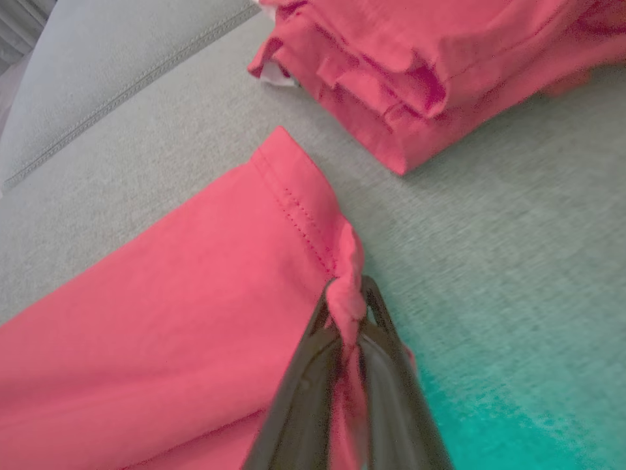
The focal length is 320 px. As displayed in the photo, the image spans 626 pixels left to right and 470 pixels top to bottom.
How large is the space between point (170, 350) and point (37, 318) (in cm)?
7.5

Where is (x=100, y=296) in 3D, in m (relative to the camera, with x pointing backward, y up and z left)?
(-0.141, -0.026, 0.089)

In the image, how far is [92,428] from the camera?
0.364 feet

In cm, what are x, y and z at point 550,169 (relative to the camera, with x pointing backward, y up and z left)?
(-10.8, 2.4, -8.5)

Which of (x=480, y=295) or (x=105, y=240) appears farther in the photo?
(x=105, y=240)

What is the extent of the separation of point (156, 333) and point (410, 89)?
124mm

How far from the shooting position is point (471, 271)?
3.96 inches

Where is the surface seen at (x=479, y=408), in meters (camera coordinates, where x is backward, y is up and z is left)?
(-0.082, -0.049, -0.047)

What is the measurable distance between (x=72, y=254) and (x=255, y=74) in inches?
5.62

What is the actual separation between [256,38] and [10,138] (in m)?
0.443

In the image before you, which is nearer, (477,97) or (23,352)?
(477,97)

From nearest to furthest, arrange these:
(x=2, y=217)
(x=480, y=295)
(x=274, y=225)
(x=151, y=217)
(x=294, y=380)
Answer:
1. (x=294, y=380)
2. (x=480, y=295)
3. (x=274, y=225)
4. (x=151, y=217)
5. (x=2, y=217)

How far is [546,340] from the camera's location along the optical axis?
8.4cm

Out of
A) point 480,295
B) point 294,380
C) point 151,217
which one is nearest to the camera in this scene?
point 294,380

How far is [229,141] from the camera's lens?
0.182 metres

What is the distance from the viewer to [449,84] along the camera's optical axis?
0.091 meters

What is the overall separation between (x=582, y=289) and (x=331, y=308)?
0.076 m

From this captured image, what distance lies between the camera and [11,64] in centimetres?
286.1

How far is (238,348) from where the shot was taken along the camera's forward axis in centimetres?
11.0

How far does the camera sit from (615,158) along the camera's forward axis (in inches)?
4.00

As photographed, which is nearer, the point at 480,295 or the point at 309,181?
the point at 480,295

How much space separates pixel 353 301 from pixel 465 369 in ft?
0.131

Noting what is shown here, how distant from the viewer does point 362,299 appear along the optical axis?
0.090m
